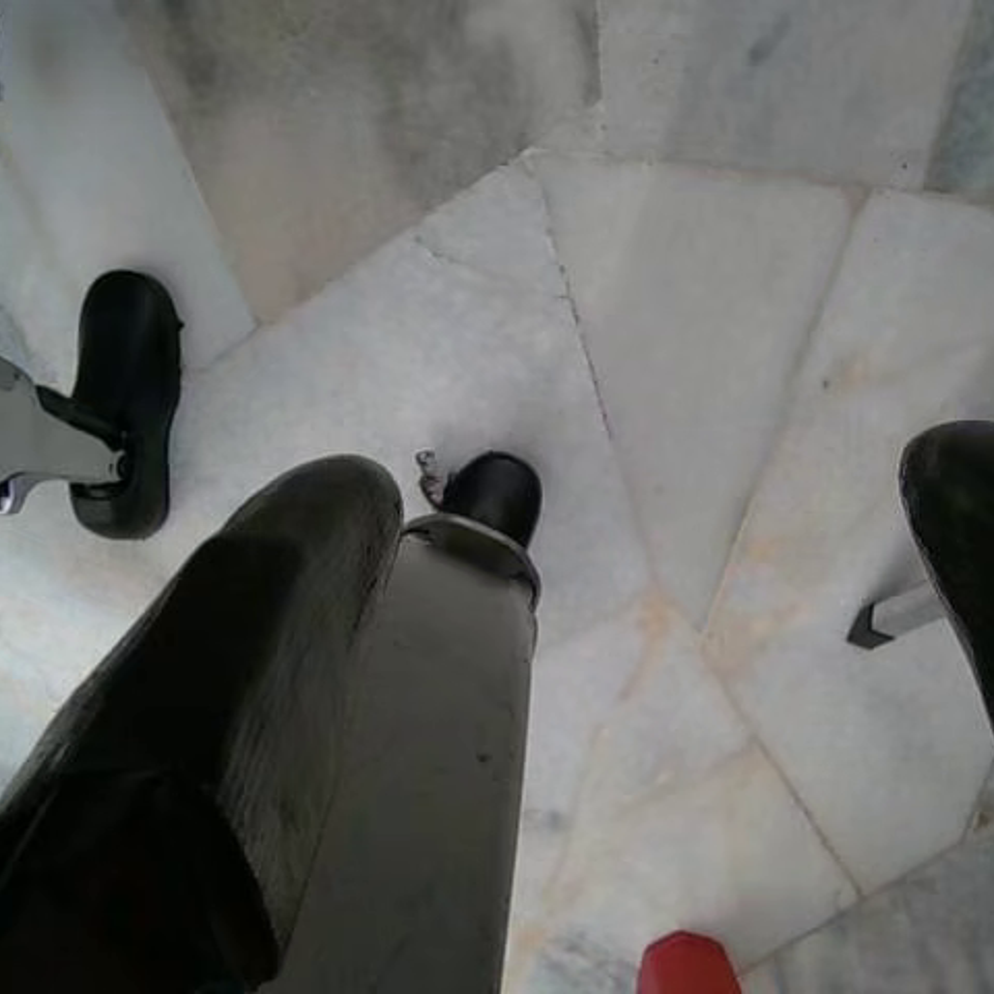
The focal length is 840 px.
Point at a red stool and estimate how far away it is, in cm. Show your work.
Location: (682, 951)
Edge pixels: (642, 962), (727, 962)
Span in pixels = 727 - 642 = 85 px
Real span ≈ 7.0 cm
Depth = focal length * real span / span in pixels = 840 * 7.0 / 85 = 69.2 cm
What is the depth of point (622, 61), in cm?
58.1
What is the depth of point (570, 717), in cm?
66.8
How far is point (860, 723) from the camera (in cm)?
67.2
